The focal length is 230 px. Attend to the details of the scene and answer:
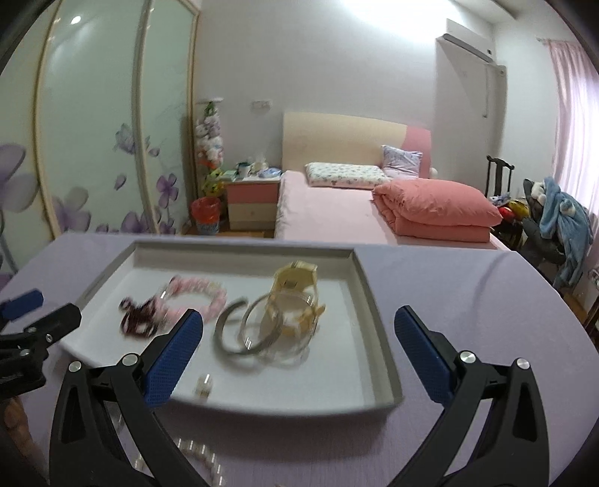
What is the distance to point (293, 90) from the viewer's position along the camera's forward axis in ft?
5.785

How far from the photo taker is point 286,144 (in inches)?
76.62

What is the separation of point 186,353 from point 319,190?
5.272ft

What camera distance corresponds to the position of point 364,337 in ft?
0.686

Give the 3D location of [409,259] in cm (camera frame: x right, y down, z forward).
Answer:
(17.7, 2.5, 34.3)

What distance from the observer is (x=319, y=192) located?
1587 mm

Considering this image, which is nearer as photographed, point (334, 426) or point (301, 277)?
point (334, 426)

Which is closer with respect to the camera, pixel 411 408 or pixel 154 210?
pixel 411 408

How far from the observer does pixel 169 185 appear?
1603 mm

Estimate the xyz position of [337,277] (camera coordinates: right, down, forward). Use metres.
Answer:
(0.049, 0.044, 0.293)

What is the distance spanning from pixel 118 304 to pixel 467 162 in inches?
119.16

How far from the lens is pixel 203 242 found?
0.300 m

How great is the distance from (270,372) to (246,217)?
6.175 feet

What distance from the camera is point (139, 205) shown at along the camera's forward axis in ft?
4.093

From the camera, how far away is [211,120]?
1.686 meters

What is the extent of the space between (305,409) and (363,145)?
2.167 metres

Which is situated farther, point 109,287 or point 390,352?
point 109,287
